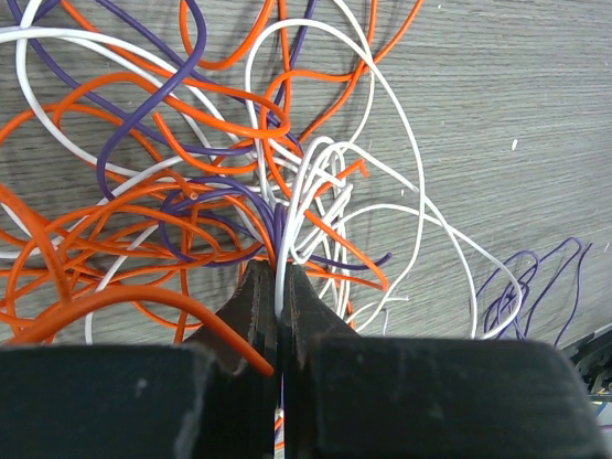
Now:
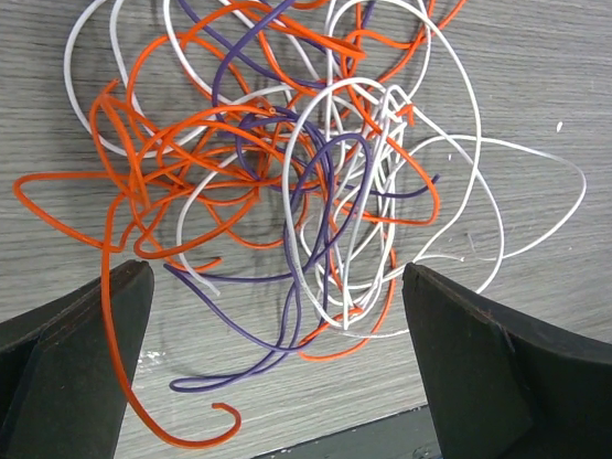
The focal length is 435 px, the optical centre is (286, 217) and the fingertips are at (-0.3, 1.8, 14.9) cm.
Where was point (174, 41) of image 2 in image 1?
[43, 117]
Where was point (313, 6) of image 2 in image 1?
[227, 63]
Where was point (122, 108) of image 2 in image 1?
out of view
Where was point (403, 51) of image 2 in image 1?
[342, 85]
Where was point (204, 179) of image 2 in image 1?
[113, 265]
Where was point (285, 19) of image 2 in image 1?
[189, 74]
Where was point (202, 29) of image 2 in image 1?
[80, 96]
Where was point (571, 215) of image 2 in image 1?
[530, 230]
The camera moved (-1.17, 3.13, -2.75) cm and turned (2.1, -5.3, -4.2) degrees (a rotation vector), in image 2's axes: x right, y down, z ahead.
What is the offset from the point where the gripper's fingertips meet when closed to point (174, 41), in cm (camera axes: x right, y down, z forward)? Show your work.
In image 1: (43, 117)
Lens distortion: small
Corrected for the turn = (43, 117) rotated by (-2.1, 5.3, 4.2) degrees = (102, 123)
Parallax in y = 123 - 41 = 82 px
Pixels from centre = 123 - 217 = -94 px
Depth = (focal length · move down - pixels from centre · move ahead) / parallax = (435 · 3.13 - (-94) · (-2.75)) / 82 = (1361.55 - 258.5) / 82 = 1103.05 / 82 = 13.5 cm
Right of the camera = (x - centre x) · depth / focal length = (174 - 286) · 13.5 / 435 = -3.5 cm
Down from the camera = (y - centre y) · depth / focal length = (41 - 217) · 13.5 / 435 = -5.5 cm
From the fingertips = (right, down, depth) - fingertips = (-3.5, -5.5, 13.5) - (-0.3, 1.8, 14.9) = (-3.2, -7.3, -1.4) cm
Would the fingertips close on that exact spot? no
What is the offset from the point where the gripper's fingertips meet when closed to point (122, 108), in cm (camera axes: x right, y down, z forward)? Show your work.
In image 1: out of view, so can't triangulate
Estimated depth ≈ 14.3 cm
Right of the camera = (x - centre x) · depth / focal length = (122 - 286) · 14.3 / 435 = -5.4 cm
Down from the camera = (y - centre y) · depth / focal length = (108 - 217) · 14.3 / 435 = -3.6 cm
From the fingertips = (right, down, depth) - fingertips = (-5.4, -3.6, 14.3) - (-0.3, 1.8, 14.9) = (-5.1, -5.4, -0.6) cm
Would the fingertips close on that exact spot? no
